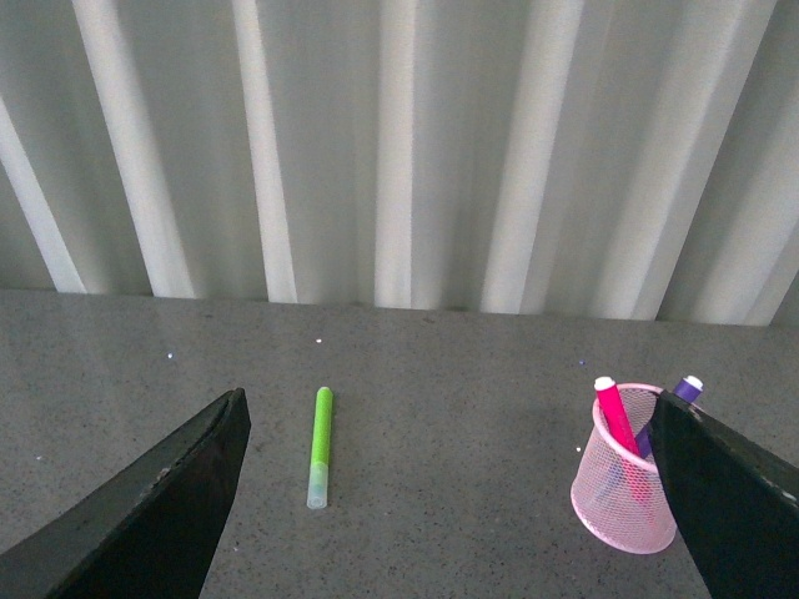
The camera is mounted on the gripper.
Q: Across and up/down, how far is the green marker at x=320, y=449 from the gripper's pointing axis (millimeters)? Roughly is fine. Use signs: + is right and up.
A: -79, -262
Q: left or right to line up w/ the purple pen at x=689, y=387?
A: right
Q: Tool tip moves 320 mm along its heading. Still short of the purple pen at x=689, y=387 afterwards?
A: no
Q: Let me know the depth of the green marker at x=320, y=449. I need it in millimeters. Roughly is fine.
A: 443
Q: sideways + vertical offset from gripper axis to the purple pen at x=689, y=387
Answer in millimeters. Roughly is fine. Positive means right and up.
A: 209, -168
